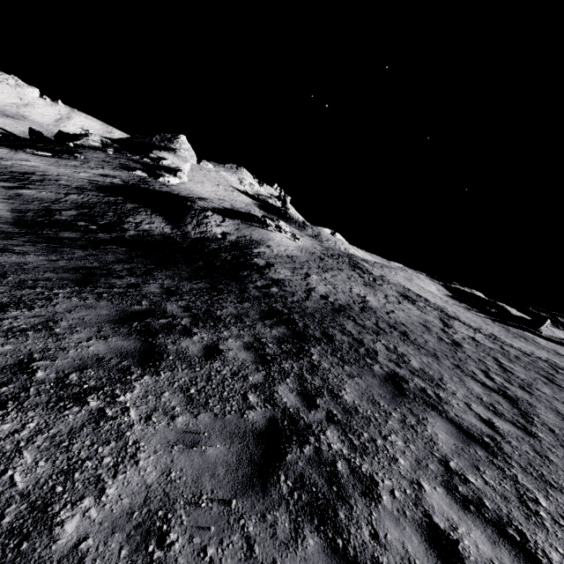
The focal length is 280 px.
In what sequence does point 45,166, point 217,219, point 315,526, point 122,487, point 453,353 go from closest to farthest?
point 122,487 → point 315,526 → point 453,353 → point 217,219 → point 45,166

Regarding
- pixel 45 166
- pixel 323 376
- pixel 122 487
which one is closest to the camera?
pixel 122 487

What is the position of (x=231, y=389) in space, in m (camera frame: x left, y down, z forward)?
(0.78, 1.65, 4.34)

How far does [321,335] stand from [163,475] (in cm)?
617

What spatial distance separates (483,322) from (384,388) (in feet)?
98.3

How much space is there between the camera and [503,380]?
9.63m

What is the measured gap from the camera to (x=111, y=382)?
371cm

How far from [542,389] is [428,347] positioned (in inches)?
157

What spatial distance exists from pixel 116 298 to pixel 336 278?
17321 millimetres

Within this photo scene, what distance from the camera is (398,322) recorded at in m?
13.9

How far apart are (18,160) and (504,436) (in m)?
41.2

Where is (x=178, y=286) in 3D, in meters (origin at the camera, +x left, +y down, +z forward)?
(3.45, 0.16, 9.41)

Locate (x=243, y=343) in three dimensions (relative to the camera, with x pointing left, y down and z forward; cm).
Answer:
(85, 135, 623)

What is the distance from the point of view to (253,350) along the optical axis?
6.00m

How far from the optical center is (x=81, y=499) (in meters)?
2.23

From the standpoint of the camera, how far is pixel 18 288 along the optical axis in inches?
224

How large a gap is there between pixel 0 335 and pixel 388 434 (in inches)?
230

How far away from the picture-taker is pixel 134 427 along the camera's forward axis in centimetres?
308

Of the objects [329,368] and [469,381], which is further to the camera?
[469,381]

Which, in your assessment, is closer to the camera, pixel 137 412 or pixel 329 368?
pixel 137 412

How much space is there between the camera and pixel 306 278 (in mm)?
18984

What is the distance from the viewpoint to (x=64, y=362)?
381 centimetres

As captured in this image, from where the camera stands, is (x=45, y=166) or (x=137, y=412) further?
(x=45, y=166)
